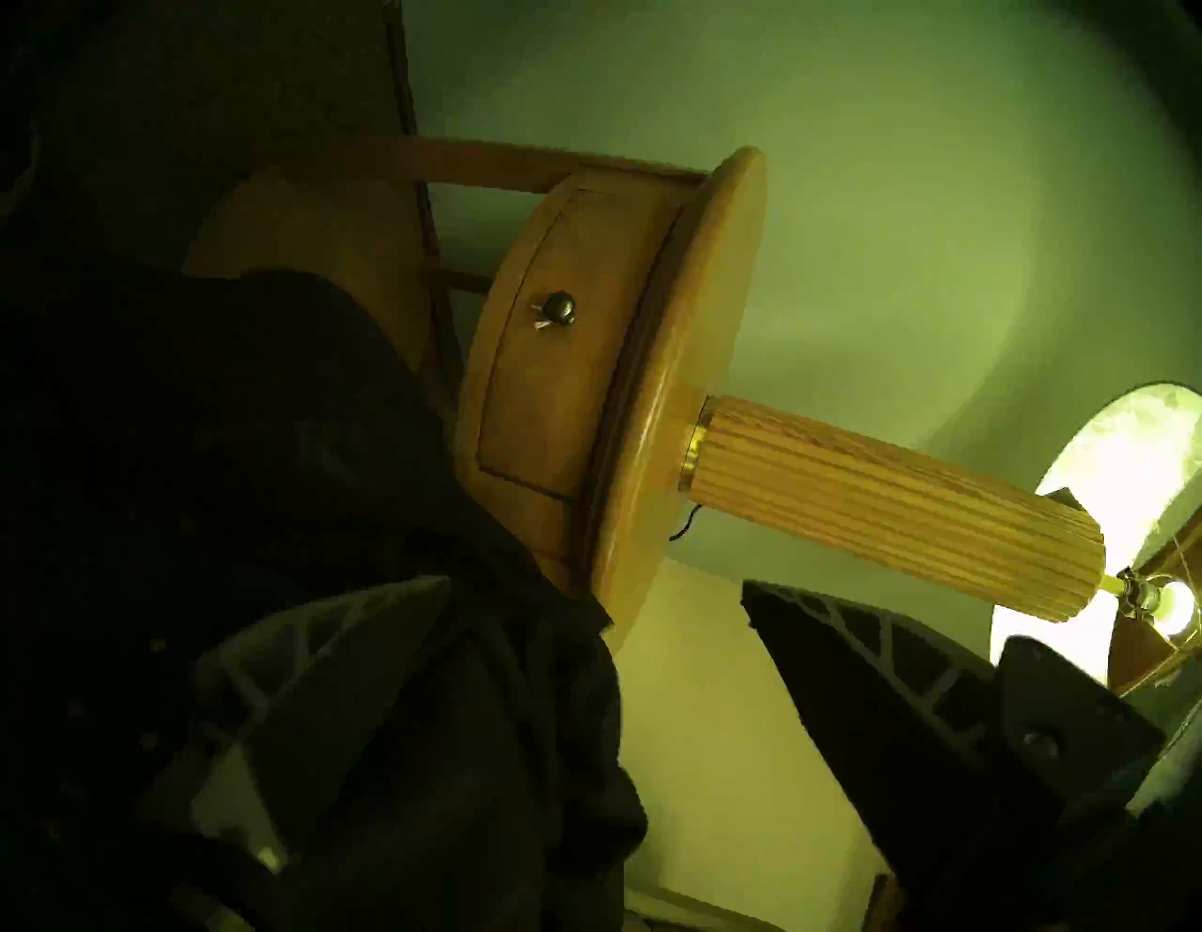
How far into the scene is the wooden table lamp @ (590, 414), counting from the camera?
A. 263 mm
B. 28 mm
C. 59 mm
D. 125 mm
A
